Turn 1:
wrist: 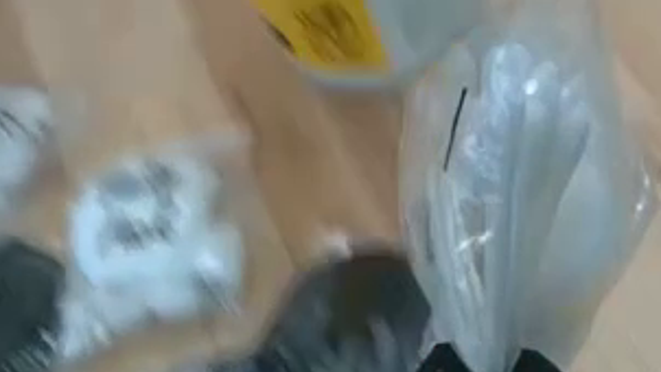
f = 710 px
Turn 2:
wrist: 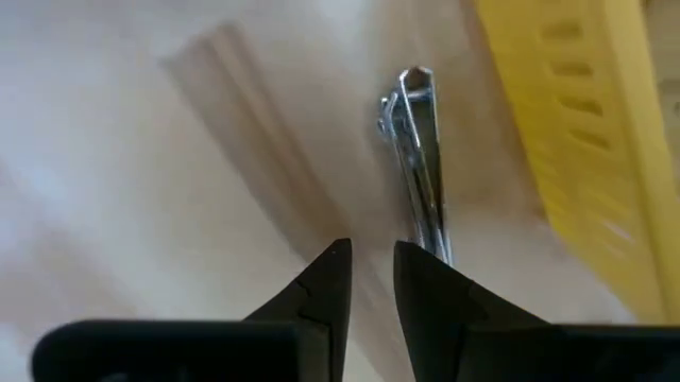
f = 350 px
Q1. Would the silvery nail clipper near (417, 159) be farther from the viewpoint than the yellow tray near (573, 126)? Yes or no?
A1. yes

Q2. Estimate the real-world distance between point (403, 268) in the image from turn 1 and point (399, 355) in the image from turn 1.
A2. Best guess: 1.5 inches.

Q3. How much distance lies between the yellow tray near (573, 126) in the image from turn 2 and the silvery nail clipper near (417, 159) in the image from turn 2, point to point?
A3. That's roughly 1.6 inches.

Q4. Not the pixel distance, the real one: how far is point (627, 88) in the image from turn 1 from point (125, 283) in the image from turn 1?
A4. Straight line: 9.3 inches.

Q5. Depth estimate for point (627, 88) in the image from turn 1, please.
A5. Close to 12.2 inches.

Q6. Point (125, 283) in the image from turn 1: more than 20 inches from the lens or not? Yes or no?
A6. no

